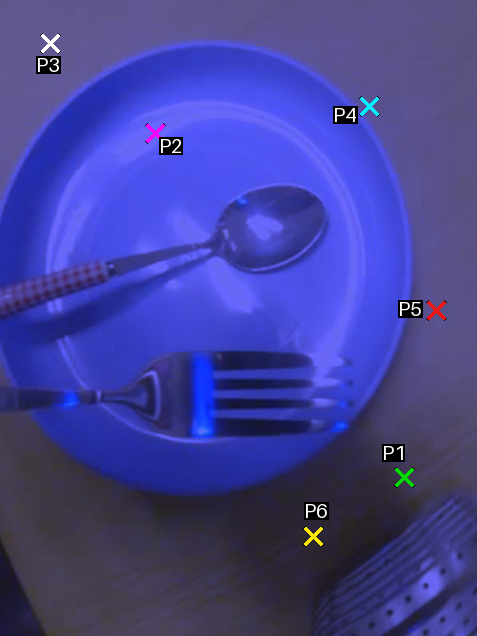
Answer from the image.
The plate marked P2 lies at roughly 23.7 centimetres from the camera.
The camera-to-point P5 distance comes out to 21.3 centimetres.
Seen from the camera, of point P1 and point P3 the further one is point P3.
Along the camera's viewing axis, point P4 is 22.8 centimetres out.
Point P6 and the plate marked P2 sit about 19.9 centimetres from each other.
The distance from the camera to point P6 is 20.8 centimetres.
